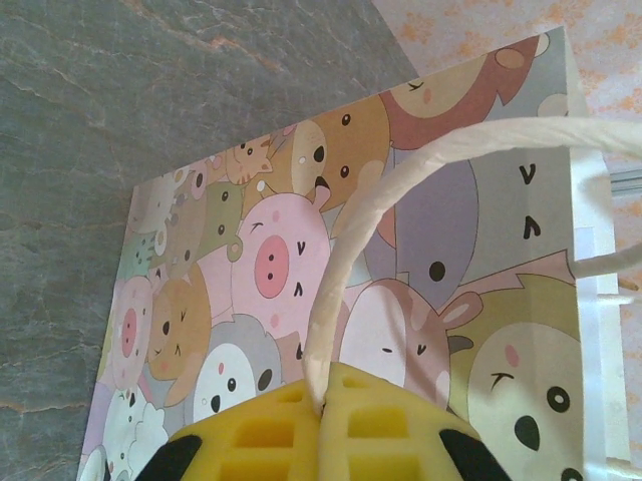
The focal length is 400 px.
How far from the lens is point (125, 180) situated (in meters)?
0.28

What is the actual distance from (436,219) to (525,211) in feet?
0.08

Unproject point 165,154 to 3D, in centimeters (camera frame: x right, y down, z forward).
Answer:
(-11.7, -6.7, 30.5)

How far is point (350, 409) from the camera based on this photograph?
0.07 m

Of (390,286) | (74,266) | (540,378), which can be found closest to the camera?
(540,378)

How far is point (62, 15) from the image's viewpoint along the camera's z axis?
0.26 m

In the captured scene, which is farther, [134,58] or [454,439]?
[134,58]

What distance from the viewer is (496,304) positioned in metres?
0.10

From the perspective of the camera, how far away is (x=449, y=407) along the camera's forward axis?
105 millimetres

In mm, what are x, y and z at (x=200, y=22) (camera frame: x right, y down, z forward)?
(-101, -190, 339)

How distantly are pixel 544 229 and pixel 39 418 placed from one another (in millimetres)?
280

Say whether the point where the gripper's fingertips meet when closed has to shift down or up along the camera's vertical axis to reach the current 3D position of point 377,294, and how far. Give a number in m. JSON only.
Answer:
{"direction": "up", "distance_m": 0.018}

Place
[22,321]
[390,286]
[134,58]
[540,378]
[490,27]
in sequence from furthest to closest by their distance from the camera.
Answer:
[490,27]
[134,58]
[22,321]
[390,286]
[540,378]

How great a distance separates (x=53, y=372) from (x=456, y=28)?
647mm

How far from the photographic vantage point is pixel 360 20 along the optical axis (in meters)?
0.54

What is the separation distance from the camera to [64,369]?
243mm

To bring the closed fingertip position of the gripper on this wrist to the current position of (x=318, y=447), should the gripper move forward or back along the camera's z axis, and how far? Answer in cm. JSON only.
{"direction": "back", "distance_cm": 3.4}

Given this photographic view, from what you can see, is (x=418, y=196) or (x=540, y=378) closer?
(x=540, y=378)

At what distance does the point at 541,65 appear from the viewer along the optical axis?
4.26 inches

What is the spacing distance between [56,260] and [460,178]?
0.799ft

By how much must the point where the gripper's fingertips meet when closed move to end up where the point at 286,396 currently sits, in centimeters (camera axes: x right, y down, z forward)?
(-0.7, -0.4, -1.5)

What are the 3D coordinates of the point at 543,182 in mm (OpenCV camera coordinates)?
(59, -15, 102)

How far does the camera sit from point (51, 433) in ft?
0.77

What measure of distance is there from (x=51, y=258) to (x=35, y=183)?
0.05m

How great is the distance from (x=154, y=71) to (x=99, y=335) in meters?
0.20

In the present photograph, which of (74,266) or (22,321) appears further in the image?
(74,266)

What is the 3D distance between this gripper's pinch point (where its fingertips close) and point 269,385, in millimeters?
60
